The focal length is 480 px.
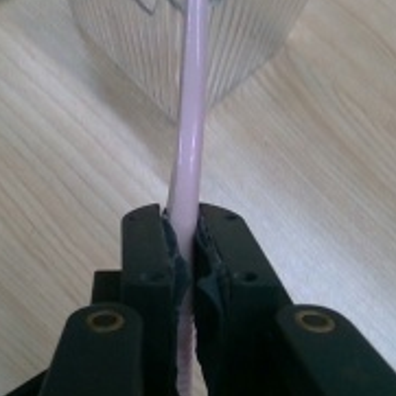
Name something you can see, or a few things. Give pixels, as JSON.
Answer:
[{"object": "pink toothbrush", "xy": [189, 119]}]

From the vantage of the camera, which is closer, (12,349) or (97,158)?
(12,349)

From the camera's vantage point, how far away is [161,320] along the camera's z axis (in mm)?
74

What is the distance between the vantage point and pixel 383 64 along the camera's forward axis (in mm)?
276

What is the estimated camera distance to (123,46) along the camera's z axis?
0.773 ft

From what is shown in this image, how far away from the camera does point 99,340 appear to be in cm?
6.3

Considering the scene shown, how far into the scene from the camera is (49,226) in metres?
0.241

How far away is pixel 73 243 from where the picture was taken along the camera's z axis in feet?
0.787

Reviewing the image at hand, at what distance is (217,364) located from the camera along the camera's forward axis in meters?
0.077

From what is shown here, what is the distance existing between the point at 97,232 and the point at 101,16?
10.6 centimetres

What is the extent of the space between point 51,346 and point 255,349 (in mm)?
177

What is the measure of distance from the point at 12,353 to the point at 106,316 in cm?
18.3

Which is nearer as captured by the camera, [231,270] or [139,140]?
[231,270]

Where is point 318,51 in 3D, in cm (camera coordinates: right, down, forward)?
(6.5, -8.1, 27.6)

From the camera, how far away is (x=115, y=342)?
2.49 inches

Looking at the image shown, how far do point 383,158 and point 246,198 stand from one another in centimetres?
7.5

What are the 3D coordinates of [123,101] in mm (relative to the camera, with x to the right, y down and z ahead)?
(-41, -53, 262)

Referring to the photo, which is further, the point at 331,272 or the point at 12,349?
the point at 331,272
